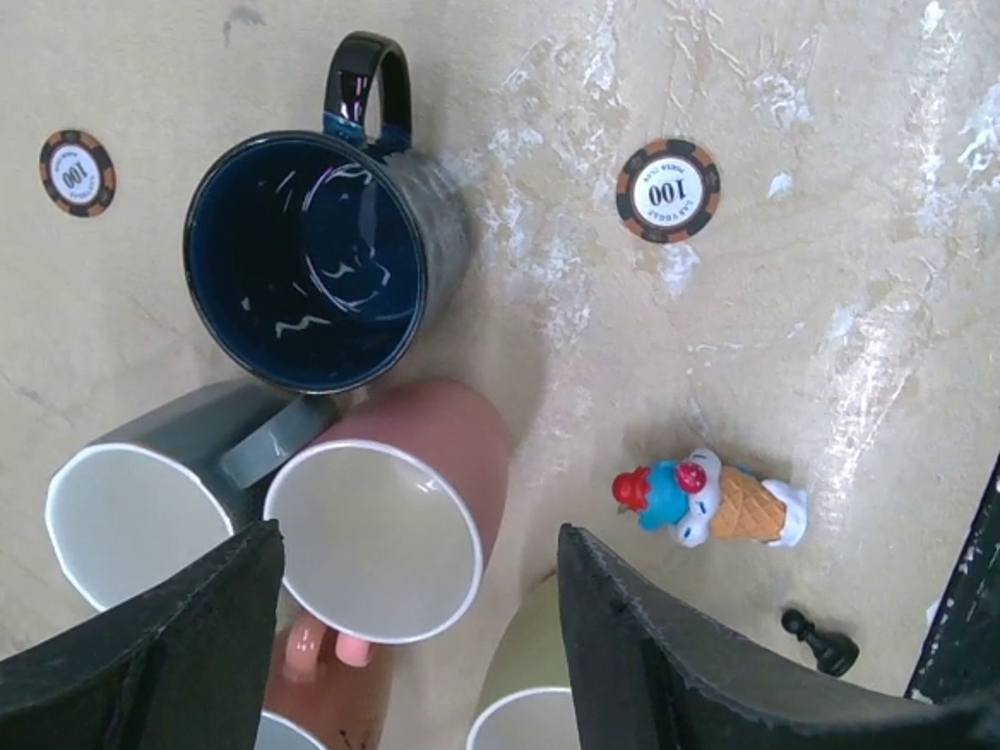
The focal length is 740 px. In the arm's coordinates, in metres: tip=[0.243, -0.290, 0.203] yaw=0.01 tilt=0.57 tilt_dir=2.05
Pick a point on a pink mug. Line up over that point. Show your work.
Pink mug: pixel (348, 483)
Going straight down, the gripper lands at: (557, 334)
Error right in the picture ≈ -0.067 m
Error up in the picture ≈ -0.046 m
Picture right, in the arm's axes = (cos(yaw), sin(yaw)) = (cos(0.01), sin(0.01)) = (1.000, 0.010)
Picture up, in the arm's axes = (-sin(yaw), cos(yaw)) = (-0.010, 1.000)
Move = error right · picture right + error up · picture up = -0.067 · (1.000, 0.010) + (-0.046) · (-0.010, 1.000) = (-0.067, -0.047) m
Goal = tip + move = (0.243, -0.290) + (-0.067, -0.047) = (0.176, -0.337) m
Distance to move = √((-0.067)² + (-0.047)²) = 0.082 m
Lined up to begin with (within 0.02 m)? 0.082 ≥ 0.02, so no
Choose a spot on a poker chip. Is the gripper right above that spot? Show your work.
Poker chip: pixel (672, 172)
Going straight down, the gripper lands at: (557, 334)
Error right in the picture ≈ 0.042 m
Error up in the picture ≈ 0.069 m
Picture right, in the arm's axes = (cos(yaw), sin(yaw)) = (cos(0.01), sin(0.01)) = (1.000, 0.010)
Picture up, in the arm's axes = (-sin(yaw), cos(yaw)) = (-0.010, 1.000)
Move = error right · picture right + error up · picture up = 0.042 · (1.000, 0.010) + 0.069 · (-0.010, 1.000) = (0.041, 0.069) m
Goal = tip + move = (0.243, -0.290) + (0.041, 0.069) = (0.284, -0.221) m
Distance to move = √(0.041² + 0.069²) = 0.080 m
Lined up (within 0.02 m)? 0.080 ≥ 0.02, so no
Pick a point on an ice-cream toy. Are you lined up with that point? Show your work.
Ice-cream toy: pixel (696, 497)
Going straight down, the gripper lands at: (557, 334)
Error right in the picture ≈ 0.062 m
Error up in the picture ≈ -0.053 m
Picture right, in the arm's axes = (cos(yaw), sin(yaw)) = (cos(0.01), sin(0.01)) = (1.000, 0.010)
Picture up, in the arm's axes = (-sin(yaw), cos(yaw)) = (-0.010, 1.000)
Move = error right · picture right + error up · picture up = 0.062 · (1.000, 0.010) + (-0.053) · (-0.010, 1.000) = (0.063, -0.052) m
Goal = tip + move = (0.243, -0.290) + (0.063, -0.052) = (0.306, -0.342) m
Distance to move = √(0.063² + (-0.052)²) = 0.082 m
Lined up (within 0.02 m)? 0.082 ≥ 0.02, so no
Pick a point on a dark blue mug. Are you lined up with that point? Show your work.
Dark blue mug: pixel (327, 247)
Going straight down, the gripper lands at: (557, 334)
Error right in the picture ≈ -0.102 m
Error up in the picture ≈ 0.035 m
Picture right, in the arm's axes = (cos(yaw), sin(yaw)) = (cos(0.01), sin(0.01)) = (1.000, 0.010)
Picture up, in the arm's axes = (-sin(yaw), cos(yaw)) = (-0.010, 1.000)
Move = error right · picture right + error up · picture up = -0.102 · (1.000, 0.010) + 0.035 · (-0.010, 1.000) = (-0.102, 0.034) m
Goal = tip + move = (0.243, -0.290) + (-0.102, 0.034) = (0.141, -0.256) m
Distance to move = √((-0.102)² + 0.034²) = 0.108 m
Lined up (within 0.02 m)? 0.108 ≥ 0.02, so no
